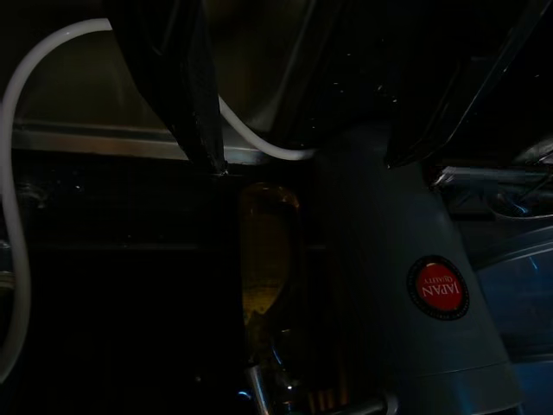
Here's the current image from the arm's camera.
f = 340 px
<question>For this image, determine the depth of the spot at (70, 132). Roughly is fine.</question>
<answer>32 cm</answer>
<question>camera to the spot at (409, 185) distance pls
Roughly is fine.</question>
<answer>27 cm</answer>
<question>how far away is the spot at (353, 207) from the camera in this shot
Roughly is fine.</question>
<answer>28 cm</answer>
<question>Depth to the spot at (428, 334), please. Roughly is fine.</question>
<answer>23 cm</answer>
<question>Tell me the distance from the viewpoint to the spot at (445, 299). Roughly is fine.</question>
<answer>24 cm</answer>
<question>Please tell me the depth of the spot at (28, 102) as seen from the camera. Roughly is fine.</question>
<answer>31 cm</answer>
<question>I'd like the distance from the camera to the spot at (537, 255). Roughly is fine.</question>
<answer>36 cm</answer>
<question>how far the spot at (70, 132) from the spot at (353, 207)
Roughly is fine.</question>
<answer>27 cm</answer>
